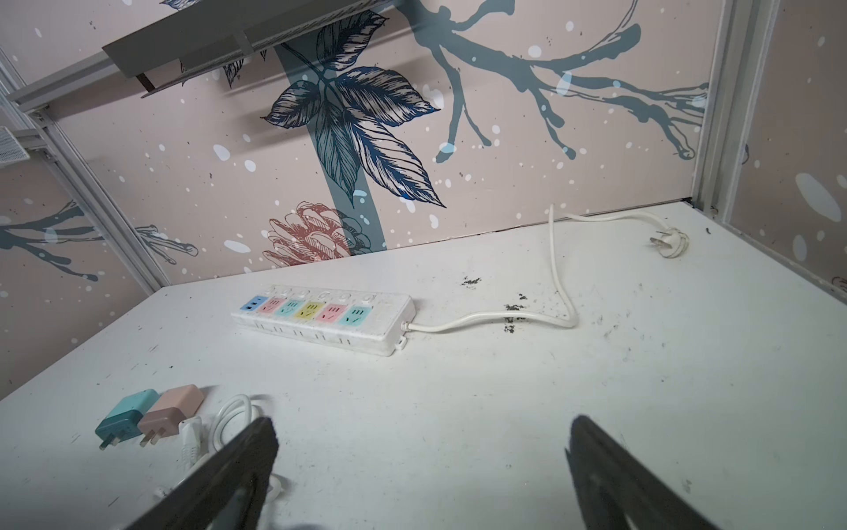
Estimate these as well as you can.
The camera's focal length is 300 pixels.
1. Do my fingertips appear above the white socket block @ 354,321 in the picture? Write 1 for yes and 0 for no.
0.
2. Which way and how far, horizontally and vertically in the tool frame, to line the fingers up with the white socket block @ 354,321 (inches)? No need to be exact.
3 inches left; 6 inches down.
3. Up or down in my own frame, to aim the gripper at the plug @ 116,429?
Down.
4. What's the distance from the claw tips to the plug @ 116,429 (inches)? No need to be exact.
17 inches.
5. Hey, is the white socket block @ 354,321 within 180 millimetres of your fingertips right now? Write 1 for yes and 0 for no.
0
